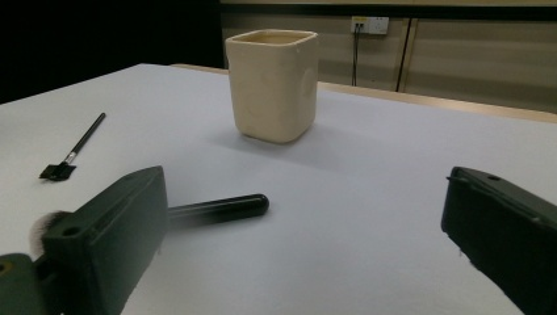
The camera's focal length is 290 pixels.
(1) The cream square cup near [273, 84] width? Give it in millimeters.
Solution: About 97 mm.
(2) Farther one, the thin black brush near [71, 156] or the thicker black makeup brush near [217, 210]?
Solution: The thin black brush.
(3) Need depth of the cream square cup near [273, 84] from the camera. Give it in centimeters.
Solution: About 28 cm.
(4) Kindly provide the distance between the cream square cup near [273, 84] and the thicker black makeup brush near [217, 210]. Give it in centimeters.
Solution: About 14 cm.
